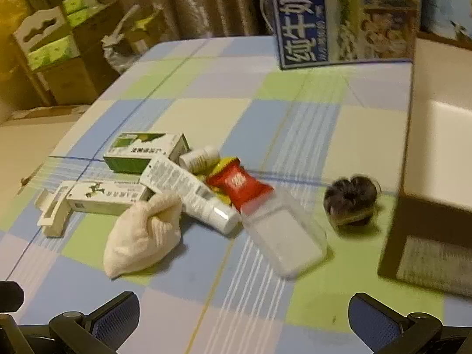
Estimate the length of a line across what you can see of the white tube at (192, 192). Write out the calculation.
Actual span ≈ 3.5 cm
Endpoints: (183, 207), (200, 181)
Apparent span = √((200 − 183)² + (207 − 181)²) = 31 px
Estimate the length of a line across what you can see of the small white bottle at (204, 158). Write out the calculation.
Actual span ≈ 5.1 cm
Endpoints: (182, 167), (219, 153)
Apparent span = √((219 − 182)² + (167 − 153)²) = 40 px
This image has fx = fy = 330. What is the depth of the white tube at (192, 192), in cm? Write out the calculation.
Distance from the camera = focal length × actual span ÷ apparent span = 330 × 3.5 ÷ 31 = 37.3 cm
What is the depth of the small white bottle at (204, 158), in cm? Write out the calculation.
Distance from the camera = focal length × actual span ÷ apparent span = 330 × 5.1 ÷ 40 = 42.1 cm
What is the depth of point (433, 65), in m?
0.400
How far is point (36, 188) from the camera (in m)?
0.487
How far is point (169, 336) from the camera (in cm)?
29.2
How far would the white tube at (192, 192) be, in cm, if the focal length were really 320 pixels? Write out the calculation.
Distance from the camera = focal length × actual span ÷ apparent span = 320 × 3.5 ÷ 31 = 36.1 cm
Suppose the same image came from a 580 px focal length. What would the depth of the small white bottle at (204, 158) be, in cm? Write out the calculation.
Distance from the camera = focal length × actual span ÷ apparent span = 580 × 5.1 ÷ 40 = 74.0 cm
